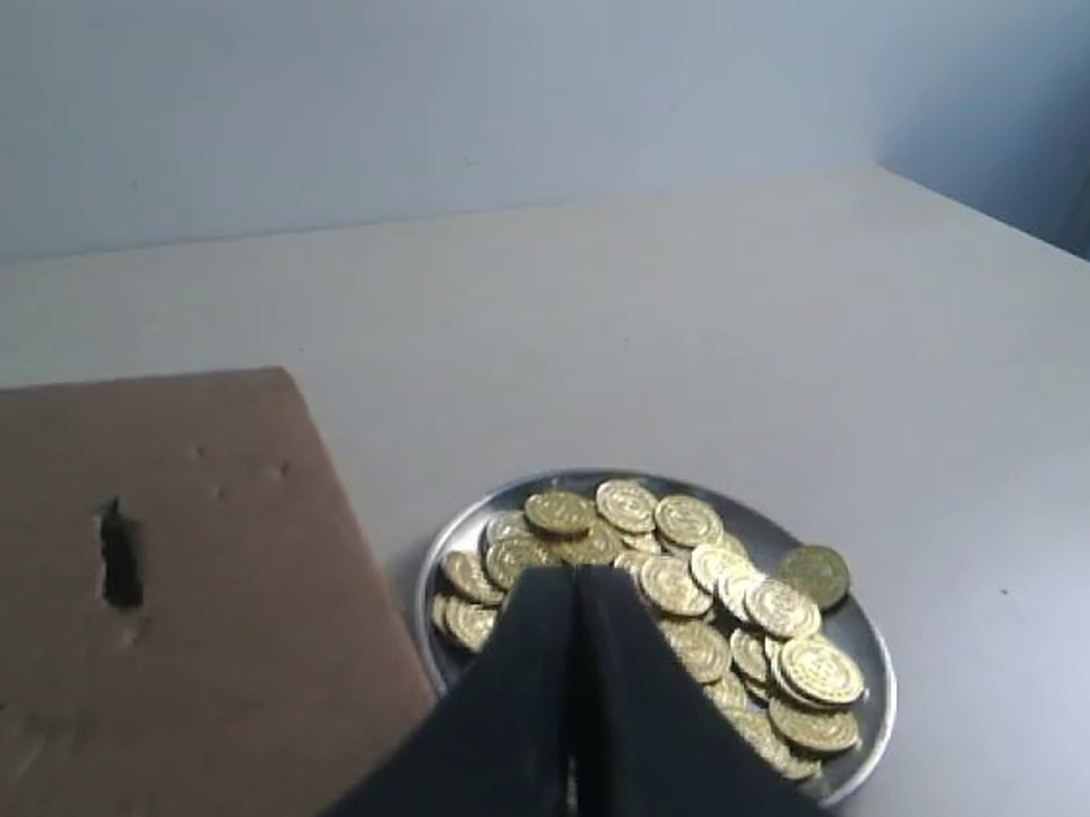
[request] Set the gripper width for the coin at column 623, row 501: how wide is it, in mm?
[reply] about 30 mm
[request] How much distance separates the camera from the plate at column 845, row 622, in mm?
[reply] about 435 mm
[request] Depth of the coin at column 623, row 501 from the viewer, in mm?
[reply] about 476 mm
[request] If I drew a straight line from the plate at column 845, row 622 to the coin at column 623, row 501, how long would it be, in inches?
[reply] about 4.6 in
